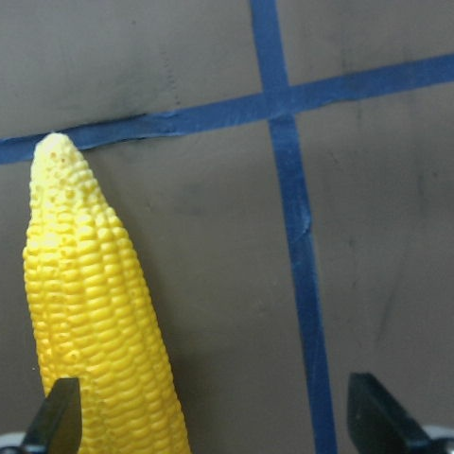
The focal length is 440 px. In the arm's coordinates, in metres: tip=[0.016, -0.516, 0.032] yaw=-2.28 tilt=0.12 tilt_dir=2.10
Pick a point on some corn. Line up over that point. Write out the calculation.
Corn: at (96, 333)
Where the gripper would land: (207, 345)
Gap right in the image ≈ -0.039 m
Gap up in the image ≈ 0.024 m
Image right, in the arm's axes = (cos(yaw), sin(yaw)) = (cos(-2.28), sin(-2.28)) = (-0.651, -0.759)
Image up, in the arm's axes = (-sin(yaw), cos(yaw)) = (0.759, -0.651)
Move = gap right * image right + gap up * image up = -0.039 * (-0.651, -0.759) + 0.024 * (0.759, -0.651) = (0.044, 0.014) m
Goal = tip + move = (0.016, -0.516) + (0.044, 0.014) = (0.060, -0.502) m
Distance to move = sqrt(0.044^2 + 0.014^2) = 0.046 m
Lined up to begin with (within 0.02 m)? 0.046 >= 0.02, so no
